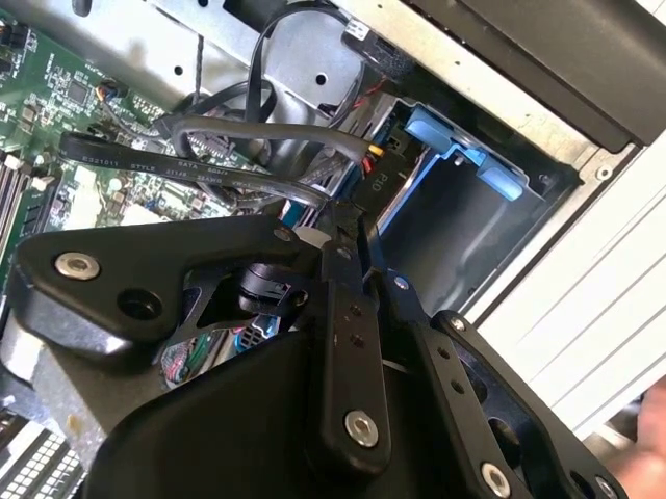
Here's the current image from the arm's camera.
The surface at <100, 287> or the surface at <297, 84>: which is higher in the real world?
Of the surface at <100, 287> and the surface at <297, 84>, the surface at <100, 287> is higher.
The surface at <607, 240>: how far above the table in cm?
Relative to the table, the height of the surface at <607, 240> is 0.0 centimetres.
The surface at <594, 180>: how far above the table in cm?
Relative to the table, the height of the surface at <594, 180> is 16.4 centimetres.
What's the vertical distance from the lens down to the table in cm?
The lens's height over the table is 30.1 centimetres.
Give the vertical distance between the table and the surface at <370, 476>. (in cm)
Measured up from the table, the surface at <370, 476> is at 25.9 centimetres.
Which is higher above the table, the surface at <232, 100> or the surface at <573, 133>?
Of the surface at <232, 100> and the surface at <573, 133>, the surface at <573, 133> is higher.
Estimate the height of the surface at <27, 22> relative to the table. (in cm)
Measured up from the table, the surface at <27, 22> is at 0.0 centimetres.
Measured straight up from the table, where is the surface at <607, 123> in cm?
The surface at <607, 123> is 16.5 centimetres above the table.
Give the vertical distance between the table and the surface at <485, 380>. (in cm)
Measured up from the table, the surface at <485, 380> is at 22.1 centimetres.
